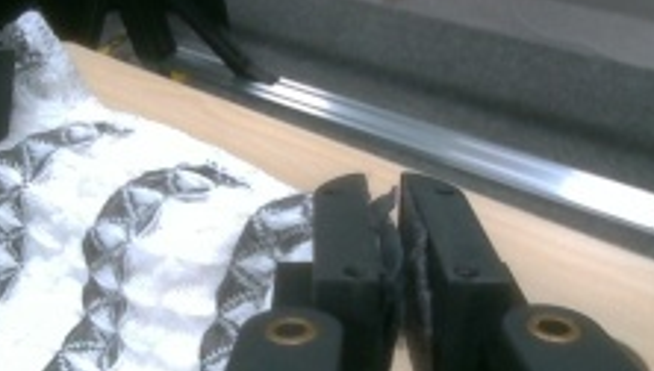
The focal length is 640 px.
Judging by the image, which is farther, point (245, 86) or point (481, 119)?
point (245, 86)

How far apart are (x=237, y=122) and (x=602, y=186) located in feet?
2.955

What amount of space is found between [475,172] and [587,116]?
282 millimetres

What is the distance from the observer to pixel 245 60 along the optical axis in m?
1.519

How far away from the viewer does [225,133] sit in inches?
18.97

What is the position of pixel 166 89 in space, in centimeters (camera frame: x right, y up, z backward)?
(-13.3, 8.0, -53.1)

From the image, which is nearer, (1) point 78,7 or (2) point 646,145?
(2) point 646,145

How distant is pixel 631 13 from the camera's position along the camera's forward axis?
1542 millimetres

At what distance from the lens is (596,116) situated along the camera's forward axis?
1.323 meters

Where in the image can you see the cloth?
[22,301]

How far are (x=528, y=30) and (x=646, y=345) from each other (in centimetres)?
133.8

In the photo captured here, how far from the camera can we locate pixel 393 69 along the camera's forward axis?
1514 mm

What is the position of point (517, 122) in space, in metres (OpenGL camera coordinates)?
(0.398, 0.133, -1.343)

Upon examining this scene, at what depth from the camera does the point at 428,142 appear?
4.300 ft

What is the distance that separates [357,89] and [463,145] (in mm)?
313

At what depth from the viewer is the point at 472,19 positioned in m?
1.602

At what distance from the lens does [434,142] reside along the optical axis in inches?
51.55
